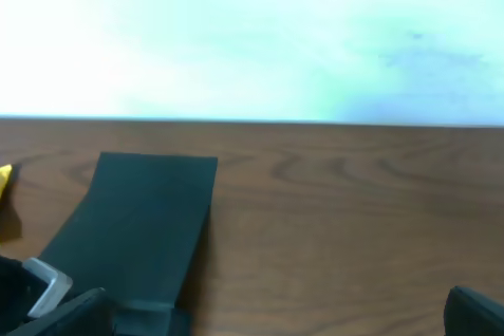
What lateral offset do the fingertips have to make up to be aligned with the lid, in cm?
Left: 20.5 cm.
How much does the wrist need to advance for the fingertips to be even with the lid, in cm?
31.5 cm.
